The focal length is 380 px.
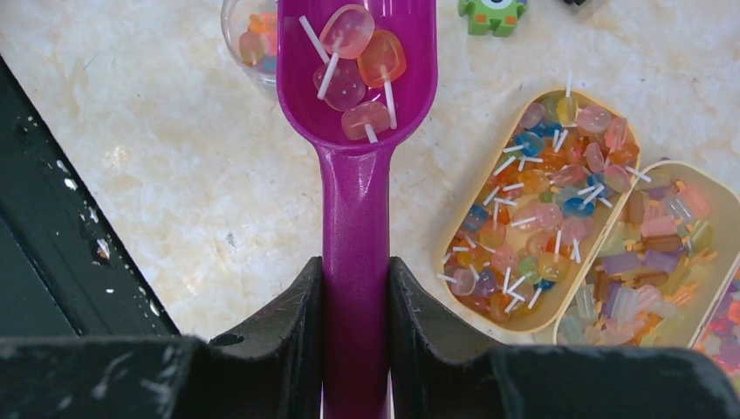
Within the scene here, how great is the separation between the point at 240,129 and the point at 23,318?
23.3cm

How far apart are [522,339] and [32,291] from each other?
1.320ft

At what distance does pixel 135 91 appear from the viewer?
0.318 m

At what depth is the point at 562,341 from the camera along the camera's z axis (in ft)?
0.977

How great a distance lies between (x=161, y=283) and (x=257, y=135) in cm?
14.8

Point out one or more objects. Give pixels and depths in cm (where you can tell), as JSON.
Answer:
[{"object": "small clear cup", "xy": [247, 35]}, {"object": "yellow oval tray", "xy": [541, 205], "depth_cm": 30.7}, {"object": "magenta scoop", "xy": [356, 96], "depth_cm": 13.5}]

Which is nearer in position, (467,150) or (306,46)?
(306,46)

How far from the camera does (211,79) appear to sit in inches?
12.60

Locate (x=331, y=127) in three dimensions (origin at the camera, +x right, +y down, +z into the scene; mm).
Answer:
(-13, -29, 129)

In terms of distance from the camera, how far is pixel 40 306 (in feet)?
0.999

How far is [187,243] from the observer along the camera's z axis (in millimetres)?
318

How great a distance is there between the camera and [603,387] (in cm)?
3.2

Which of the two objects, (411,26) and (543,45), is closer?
(411,26)

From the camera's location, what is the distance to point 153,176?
31.7cm

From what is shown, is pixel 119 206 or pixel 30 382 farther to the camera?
pixel 119 206

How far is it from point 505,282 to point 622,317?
0.316 ft

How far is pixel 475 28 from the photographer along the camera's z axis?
31.8cm

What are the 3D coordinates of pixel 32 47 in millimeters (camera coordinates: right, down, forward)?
(-285, -139, 315)
